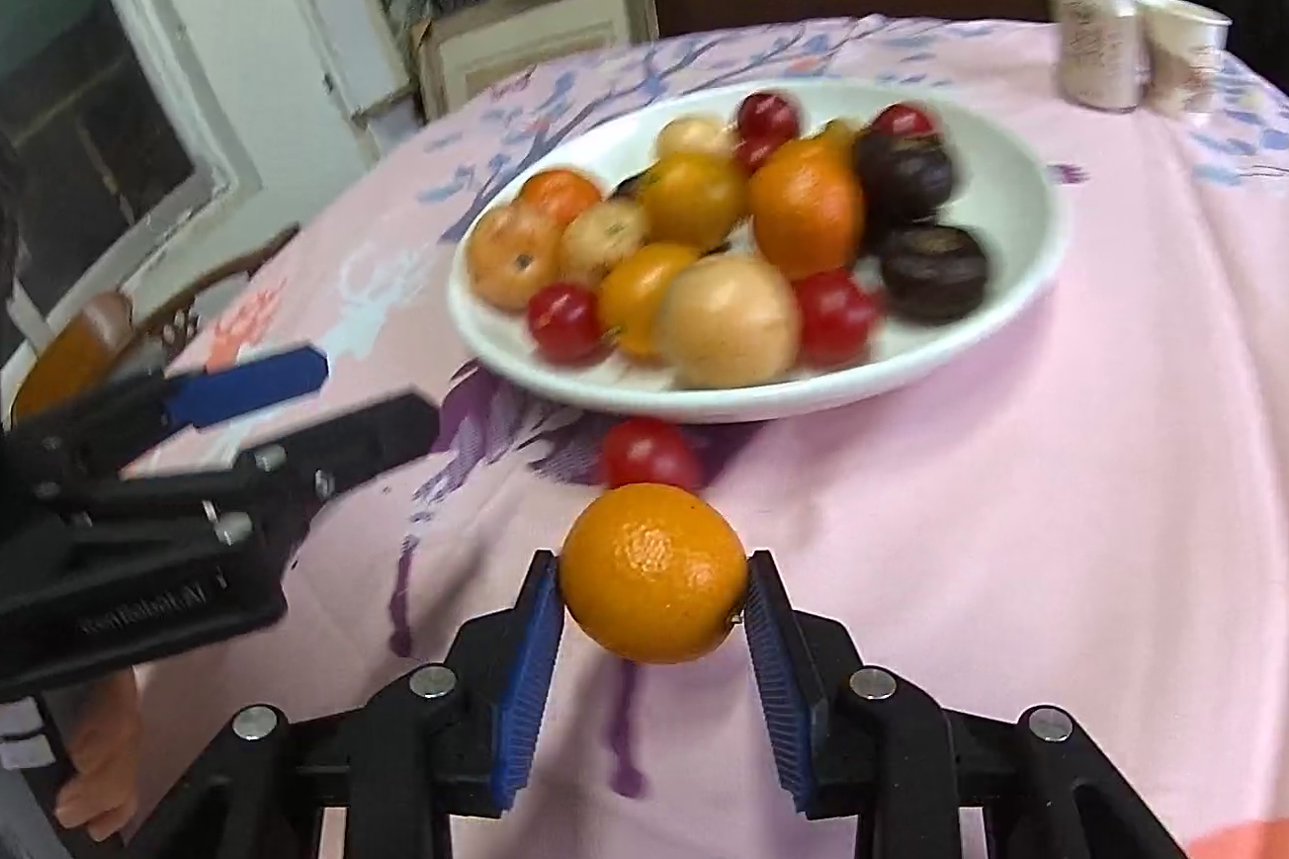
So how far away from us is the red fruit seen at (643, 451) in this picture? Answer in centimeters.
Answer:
16.7 centimeters
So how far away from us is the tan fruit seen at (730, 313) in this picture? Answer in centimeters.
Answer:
16.3 centimeters
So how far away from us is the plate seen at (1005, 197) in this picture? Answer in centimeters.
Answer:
20.9 centimeters
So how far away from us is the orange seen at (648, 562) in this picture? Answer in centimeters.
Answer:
10.8 centimeters
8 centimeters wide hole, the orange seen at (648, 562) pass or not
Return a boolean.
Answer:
true
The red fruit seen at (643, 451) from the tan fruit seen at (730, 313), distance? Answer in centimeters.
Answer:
4.4 centimeters
